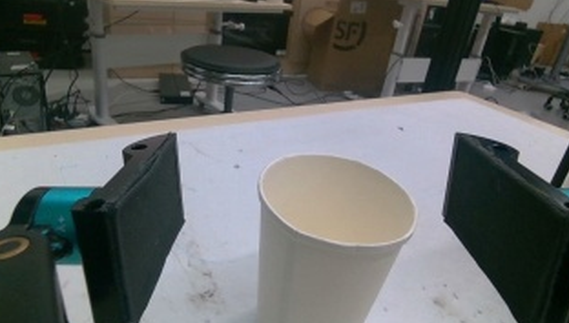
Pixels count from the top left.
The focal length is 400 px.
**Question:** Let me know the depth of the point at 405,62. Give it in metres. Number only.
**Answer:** 2.30

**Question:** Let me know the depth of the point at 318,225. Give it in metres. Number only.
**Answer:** 0.22

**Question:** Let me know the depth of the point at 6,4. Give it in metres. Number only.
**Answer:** 2.21

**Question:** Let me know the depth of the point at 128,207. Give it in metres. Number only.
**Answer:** 0.07

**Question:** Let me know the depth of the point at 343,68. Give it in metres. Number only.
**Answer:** 2.77

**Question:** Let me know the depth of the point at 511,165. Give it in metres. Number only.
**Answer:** 0.09

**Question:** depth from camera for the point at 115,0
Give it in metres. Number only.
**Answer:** 1.21

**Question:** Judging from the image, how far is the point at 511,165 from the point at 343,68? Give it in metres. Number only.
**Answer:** 2.79

